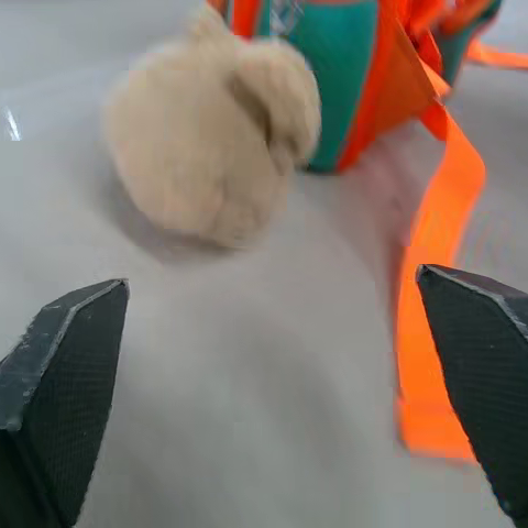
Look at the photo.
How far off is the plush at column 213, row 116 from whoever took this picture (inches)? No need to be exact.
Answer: 6 in
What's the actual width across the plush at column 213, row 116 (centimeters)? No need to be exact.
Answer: 7 cm
